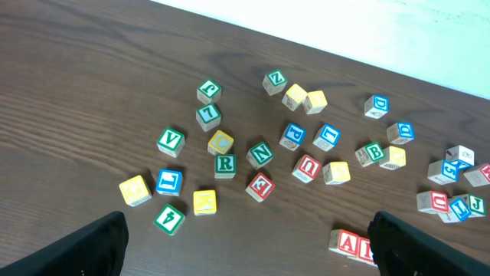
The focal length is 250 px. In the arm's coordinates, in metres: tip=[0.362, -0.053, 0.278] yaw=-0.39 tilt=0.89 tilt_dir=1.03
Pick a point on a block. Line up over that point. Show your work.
Block: pixel (261, 186)
Spot straight below the gripper: (208, 241)
Gap right in the image: about 0.070 m
Gap up in the image: about 0.074 m
Image right, in the arm's axes = (cos(yaw), sin(yaw)) = (cos(-0.39), sin(-0.39)) = (0.925, -0.380)
Image up, in the arm's axes = (-sin(yaw), cos(yaw)) = (0.380, 0.925)
Move = gap right * image right + gap up * image up = 0.070 * (0.925, -0.380) + 0.074 * (0.380, 0.925) = (0.093, 0.042) m
New position = tip + move = (0.362, -0.053) + (0.093, 0.042) = (0.455, -0.011) m
Length of the move = sqrt(0.093^2 + 0.042^2) = 0.102 m
Lined up to begin with (within 0.02 m)? 0.102 >= 0.02, so no
